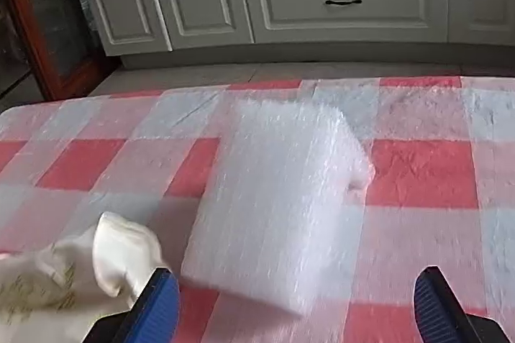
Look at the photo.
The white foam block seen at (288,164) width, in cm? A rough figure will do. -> 6 centimeters
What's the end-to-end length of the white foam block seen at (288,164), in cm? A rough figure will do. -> 8 centimeters
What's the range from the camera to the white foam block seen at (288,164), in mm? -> 174 millimeters
